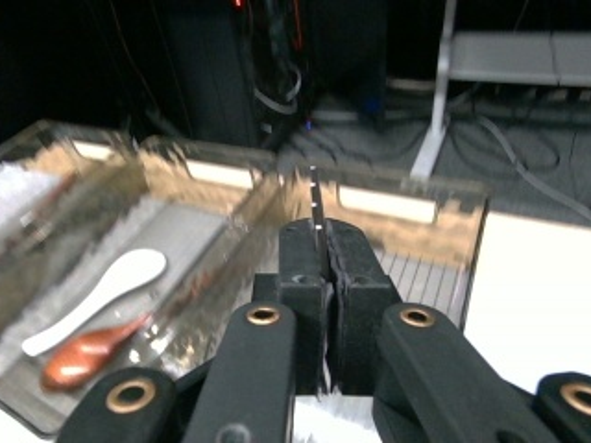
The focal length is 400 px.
What's the distance to the spot at (274, 47) from the camera position in meters?
1.57
Where along the depth axis is the spot at (577, 61), counting from the camera in meters?
1.34
need distance the spot at (2, 299) to the spot at (287, 67)
(Unit: meters)
1.53
Tell me how far it is between the spot at (180, 54) and the spot at (274, 47). (Unit: meters)
0.40
In this picture, how far from the camera is the spot at (180, 54) in meters?
1.34
If you measured straight from the spot at (567, 76) to the spot at (342, 109) with a ruler, what would you get in meters?
0.85
What distance separates the spot at (342, 109) from the camera in meters?
1.87
